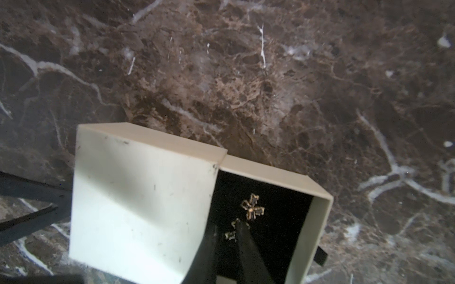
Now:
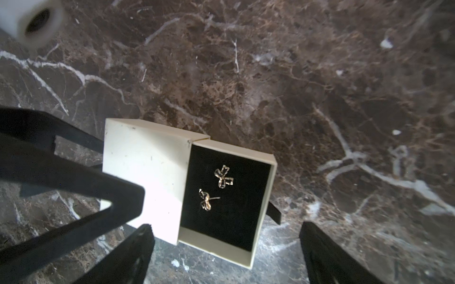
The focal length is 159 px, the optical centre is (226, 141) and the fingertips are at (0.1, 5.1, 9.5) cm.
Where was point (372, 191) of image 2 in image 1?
[418, 209]
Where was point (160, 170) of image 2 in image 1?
[169, 205]
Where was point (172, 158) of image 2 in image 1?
[188, 189]
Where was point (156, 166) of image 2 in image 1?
[161, 199]
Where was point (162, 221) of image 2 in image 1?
[168, 273]
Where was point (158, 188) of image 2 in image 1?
[165, 228]
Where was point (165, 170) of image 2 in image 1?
[177, 205]
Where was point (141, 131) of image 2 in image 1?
[138, 148]
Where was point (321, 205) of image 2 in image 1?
[361, 227]
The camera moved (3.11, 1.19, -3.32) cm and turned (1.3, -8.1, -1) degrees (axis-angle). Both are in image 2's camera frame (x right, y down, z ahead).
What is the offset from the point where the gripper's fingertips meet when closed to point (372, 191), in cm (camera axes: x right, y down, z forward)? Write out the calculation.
In image 1: (418, 209)
Lens distortion: small
With the camera's turn undone = (418, 209) rotated by (-1.3, 8.1, 1) degrees = (487, 233)
Disparity in x = 487 - 372 = 115 px
Pixels from centre = 487 - 226 = 261 px
Depth = (focal length × move right - pixels from centre × move ahead) / disparity = (159 × 3.11 - 261 × (-3.32)) / 115 = (494.49 - (-866.52)) / 115 = 1361.01 / 115 = 11.8 cm
Right of the camera ≈ 10.8 cm
Down from the camera ≈ 3.5 cm
From the fingertips = (right, down, depth) - fingertips = (10.8, 3.5, 11.8) - (0.1, 5.1, 9.5) = (10.7, -1.6, 2.3) cm
Between the fingers? no
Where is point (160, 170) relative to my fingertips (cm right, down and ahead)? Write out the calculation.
In image 1: (169, 205)
Lens distortion: small
With the camera's turn undone = (169, 205) rotated by (-1.3, 8.1, 1) degrees = (192, 206)
Disparity in y = 206 - 170 = 36 px
Pixels from centre = 206 - 141 = 65 px
Depth = (focal length × move down - pixels from centre × move ahead) / disparity = (159 × 1.19 - 65 × (-3.32)) / 36 = (189.21 - (-215.8)) / 36 = 405.01 / 36 = 11.3 cm
Right of the camera = (x - centre x) × depth / focal length = (160 - 226) × 11.3 / 159 = -4.7 cm
Down from the camera = (y - centre y) × depth / focal length = (170 - 141) × 11.3 / 159 = 2.1 cm
From the fingertips = (right, down, depth) - fingertips = (-4.7, 2.1, 11.3) - (0.1, 5.1, 9.5) = (-4.8, -3.0, 1.8) cm
Between the fingers? no
